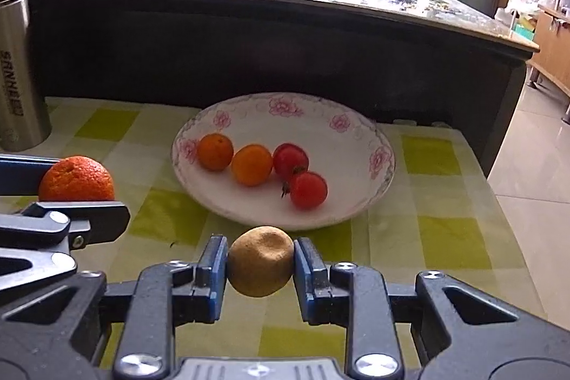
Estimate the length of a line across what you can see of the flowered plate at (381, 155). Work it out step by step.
Real span ≈ 18.2 cm
Opposite edges: (171, 146), (393, 176)
Span in the image = √((393 - 171)² + (176 - 146)²) = 224 px
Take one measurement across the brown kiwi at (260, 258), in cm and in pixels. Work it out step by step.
Real span ≈ 2.5 cm
Opposite edges: (260, 226), (260, 297)
Span in the image = 297 - 226 = 71 px
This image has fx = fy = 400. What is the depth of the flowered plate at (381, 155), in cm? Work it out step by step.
Distance from the camera = focal length · real span / span in the image = 400 · 18.2 / 224 = 32.5 cm
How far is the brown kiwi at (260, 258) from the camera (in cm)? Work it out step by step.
Distance from the camera = focal length · real span / span in the image = 400 · 2.5 / 71 = 14.1 cm
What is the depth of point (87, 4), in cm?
38.4
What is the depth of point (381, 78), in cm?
40.2
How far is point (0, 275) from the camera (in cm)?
9.0
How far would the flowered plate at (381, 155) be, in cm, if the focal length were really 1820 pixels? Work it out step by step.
Distance from the camera = focal length · real span / span in the image = 1820 · 18.2 / 224 = 147.9 cm
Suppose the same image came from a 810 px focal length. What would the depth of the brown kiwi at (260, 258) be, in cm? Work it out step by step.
Distance from the camera = focal length · real span / span in the image = 810 · 2.5 / 71 = 28.5 cm
